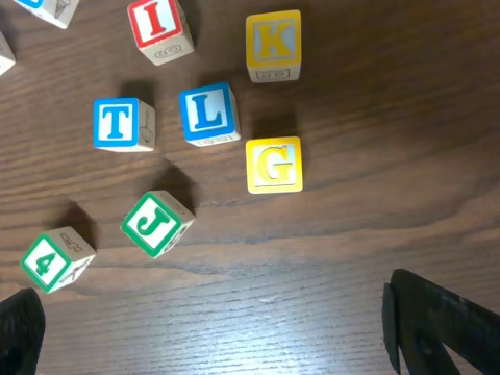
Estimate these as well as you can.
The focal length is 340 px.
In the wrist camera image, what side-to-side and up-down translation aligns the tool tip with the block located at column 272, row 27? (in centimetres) right: 4 centimetres / up: 7 centimetres
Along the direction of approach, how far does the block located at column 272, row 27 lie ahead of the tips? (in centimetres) 13 centimetres
